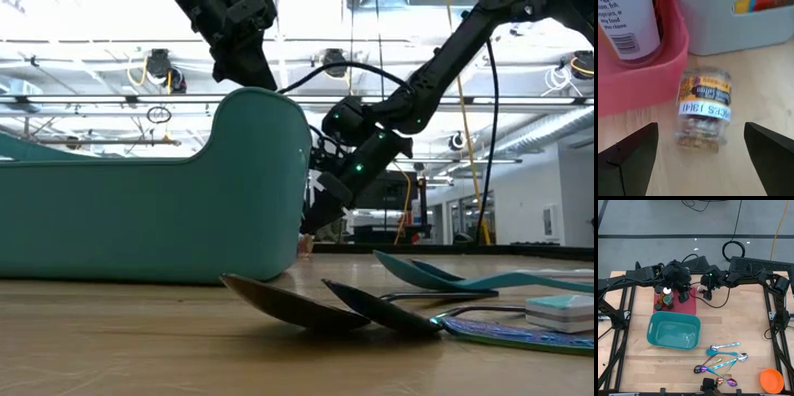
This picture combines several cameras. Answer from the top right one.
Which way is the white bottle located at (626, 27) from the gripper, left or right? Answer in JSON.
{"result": "left"}

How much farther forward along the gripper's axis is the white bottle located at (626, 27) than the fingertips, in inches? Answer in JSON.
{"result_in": 1.6}

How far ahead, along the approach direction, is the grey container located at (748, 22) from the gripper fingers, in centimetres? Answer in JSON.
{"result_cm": 6.0}

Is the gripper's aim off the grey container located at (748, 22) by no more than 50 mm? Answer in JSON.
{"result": false}

